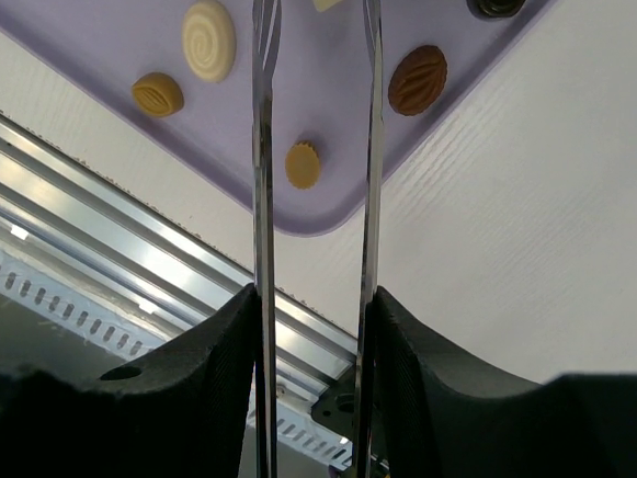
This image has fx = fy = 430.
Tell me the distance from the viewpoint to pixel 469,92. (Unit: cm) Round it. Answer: roughly 22 centimetres
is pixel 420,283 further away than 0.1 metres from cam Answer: yes
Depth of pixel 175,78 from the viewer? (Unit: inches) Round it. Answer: roughly 9 inches
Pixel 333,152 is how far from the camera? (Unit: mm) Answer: roughly 244 millimetres
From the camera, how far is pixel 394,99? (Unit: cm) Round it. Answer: roughly 22 centimetres
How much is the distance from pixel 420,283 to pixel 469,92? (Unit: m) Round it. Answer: roughly 0.13 metres
